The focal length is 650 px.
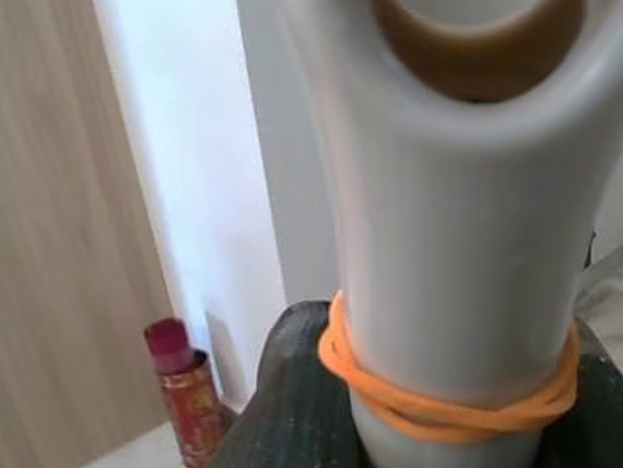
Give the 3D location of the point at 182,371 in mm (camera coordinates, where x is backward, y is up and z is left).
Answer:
(-1206, -254, 235)

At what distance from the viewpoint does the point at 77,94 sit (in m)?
1.21

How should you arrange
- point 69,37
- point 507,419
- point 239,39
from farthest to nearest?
point 69,37 > point 239,39 > point 507,419

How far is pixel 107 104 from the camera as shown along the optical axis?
1248mm

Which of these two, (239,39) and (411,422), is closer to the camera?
(411,422)

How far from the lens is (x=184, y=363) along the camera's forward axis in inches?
47.60

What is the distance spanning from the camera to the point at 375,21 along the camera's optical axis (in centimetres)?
6.2

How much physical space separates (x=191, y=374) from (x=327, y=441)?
1196 mm

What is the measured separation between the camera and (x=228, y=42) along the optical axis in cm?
94.3

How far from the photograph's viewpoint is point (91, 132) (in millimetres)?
1239

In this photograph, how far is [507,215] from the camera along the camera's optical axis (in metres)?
0.06

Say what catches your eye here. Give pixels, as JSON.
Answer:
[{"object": "white broom handle", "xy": [448, 290]}, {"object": "orange rubber band", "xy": [440, 408]}]

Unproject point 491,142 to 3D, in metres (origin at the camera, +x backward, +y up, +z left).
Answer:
(-0.059, 0.008, -0.016)

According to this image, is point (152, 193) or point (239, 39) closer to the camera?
point (239, 39)

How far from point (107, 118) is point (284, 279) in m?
0.49

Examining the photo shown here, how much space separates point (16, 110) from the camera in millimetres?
1159

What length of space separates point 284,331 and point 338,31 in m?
0.04
